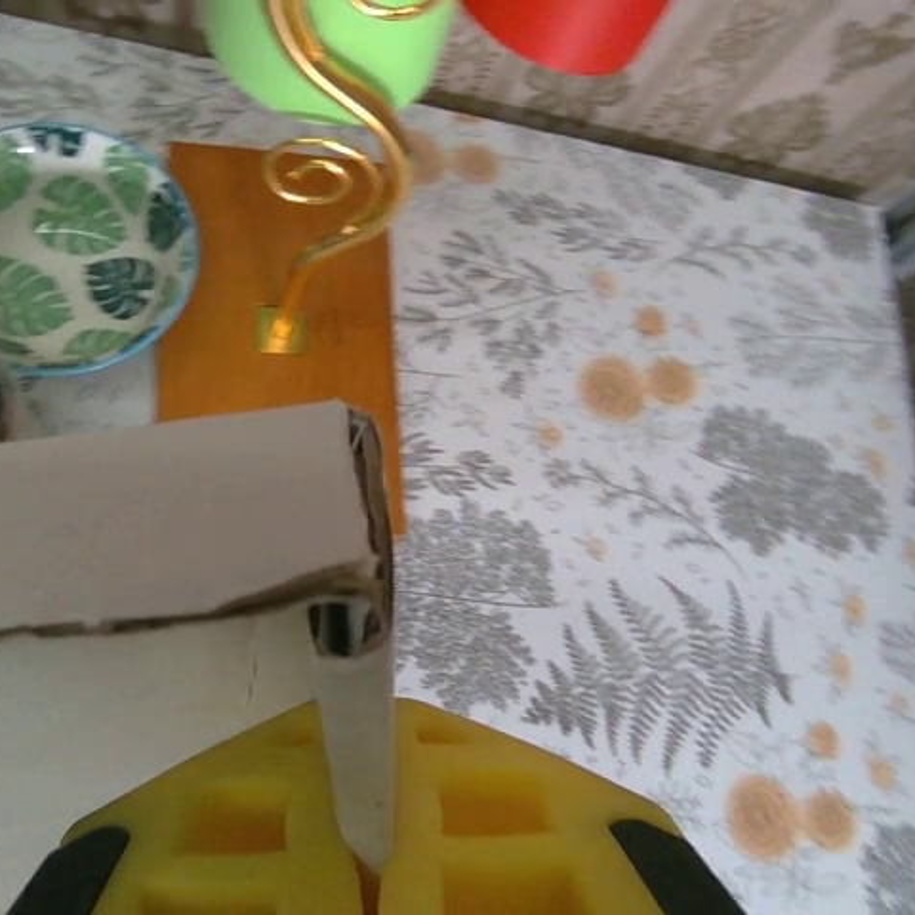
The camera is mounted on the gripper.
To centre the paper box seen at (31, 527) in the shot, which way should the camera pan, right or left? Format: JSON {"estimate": "left"}
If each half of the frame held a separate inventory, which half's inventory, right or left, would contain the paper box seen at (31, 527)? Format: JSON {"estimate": "left"}
